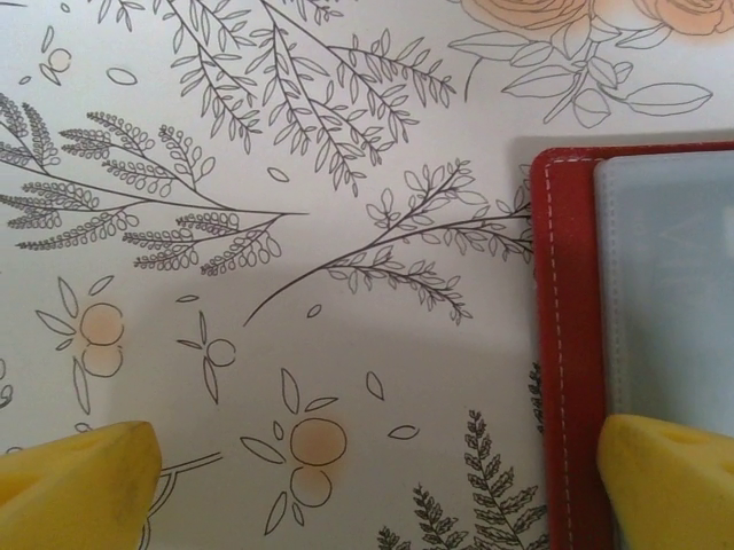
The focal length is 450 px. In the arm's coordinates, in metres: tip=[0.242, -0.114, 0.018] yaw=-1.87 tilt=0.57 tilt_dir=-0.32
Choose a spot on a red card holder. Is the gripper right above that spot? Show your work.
Red card holder: pixel (562, 172)
Going straight down, the gripper lands at: (378, 430)
Offset right in the image ~ 0.042 m
Offset up in the image ~ 0.058 m
Image right, in the arm's axes = (cos(yaw), sin(yaw)) = (cos(-1.87), sin(-1.87)) = (-0.295, -0.956)
Image up, in the arm's axes = (-sin(yaw), cos(yaw)) = (0.956, -0.295)
Move = offset right * image right + offset up * image up = 0.042 * (-0.295, -0.956) + 0.058 * (0.956, -0.295) = (0.043, -0.057) m
Goal = tip + move = (0.242, -0.114) + (0.043, -0.057) = (0.285, -0.171) m
Distance to move = sqrt(0.043**2 + (-0.057)**2) = 0.071 m
Lined up (within 0.02 m)? 0.071 >= 0.02, so no
